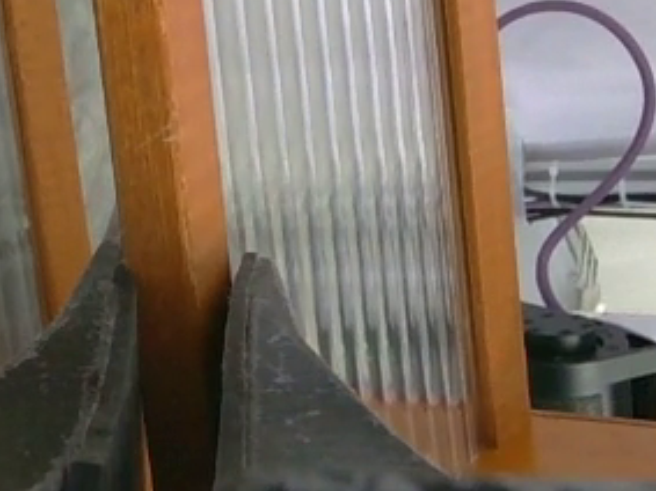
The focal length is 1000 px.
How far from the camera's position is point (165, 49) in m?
0.106

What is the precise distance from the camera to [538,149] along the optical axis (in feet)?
2.729

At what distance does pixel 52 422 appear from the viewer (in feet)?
0.272

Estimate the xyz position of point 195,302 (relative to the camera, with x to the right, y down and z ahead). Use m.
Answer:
(-0.015, 0.006, 0.115)

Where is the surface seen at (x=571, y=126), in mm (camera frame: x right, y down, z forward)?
(191, -96, 804)

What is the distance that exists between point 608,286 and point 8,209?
2.201ft

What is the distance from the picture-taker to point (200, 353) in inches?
4.04

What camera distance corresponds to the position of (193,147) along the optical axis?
112 millimetres

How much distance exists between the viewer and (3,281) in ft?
1.018

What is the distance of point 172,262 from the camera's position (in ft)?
0.372

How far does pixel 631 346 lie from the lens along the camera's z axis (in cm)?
46.9

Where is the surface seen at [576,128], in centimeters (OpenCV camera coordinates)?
(19.4, -9.4, 80.4)

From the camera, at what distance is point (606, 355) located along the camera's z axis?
0.459m

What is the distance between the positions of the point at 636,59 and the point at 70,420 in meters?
0.658
